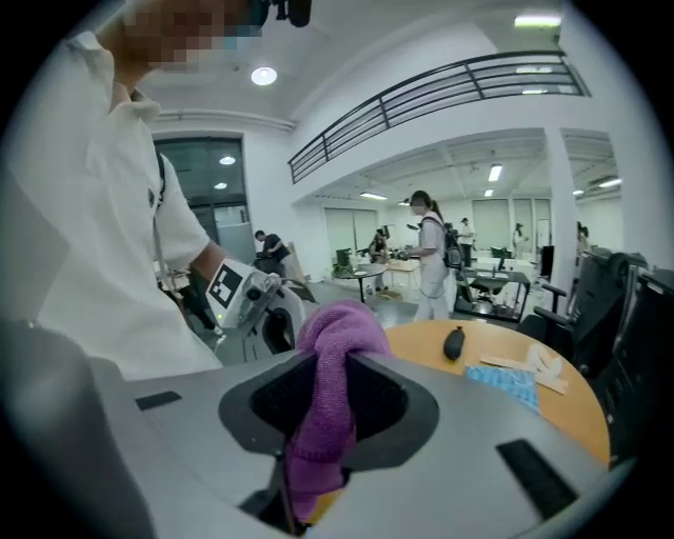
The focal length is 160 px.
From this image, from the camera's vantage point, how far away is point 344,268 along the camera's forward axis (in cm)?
232.4

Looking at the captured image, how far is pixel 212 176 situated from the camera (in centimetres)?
289.3

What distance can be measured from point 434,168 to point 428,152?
808 mm

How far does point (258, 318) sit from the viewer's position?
0.660 feet

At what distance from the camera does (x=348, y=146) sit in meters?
2.64

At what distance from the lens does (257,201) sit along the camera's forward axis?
11.487ft

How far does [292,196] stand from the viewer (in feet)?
13.05

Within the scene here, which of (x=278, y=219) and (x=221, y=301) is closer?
(x=221, y=301)

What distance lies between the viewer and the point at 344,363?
9.5 centimetres

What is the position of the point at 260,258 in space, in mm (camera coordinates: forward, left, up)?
(3201, 1544, 300)

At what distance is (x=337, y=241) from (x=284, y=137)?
3.65 meters

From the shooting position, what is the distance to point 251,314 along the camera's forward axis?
0.20 metres

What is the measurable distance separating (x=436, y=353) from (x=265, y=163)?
15.618ft

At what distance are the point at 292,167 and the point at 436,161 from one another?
3510 mm

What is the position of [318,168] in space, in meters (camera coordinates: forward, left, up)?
(3.061, 0.317, 2.234)

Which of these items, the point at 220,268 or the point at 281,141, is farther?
the point at 281,141

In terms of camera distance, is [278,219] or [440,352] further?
[278,219]

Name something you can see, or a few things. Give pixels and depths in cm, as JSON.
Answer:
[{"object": "cloth", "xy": [334, 378], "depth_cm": 9.4}]
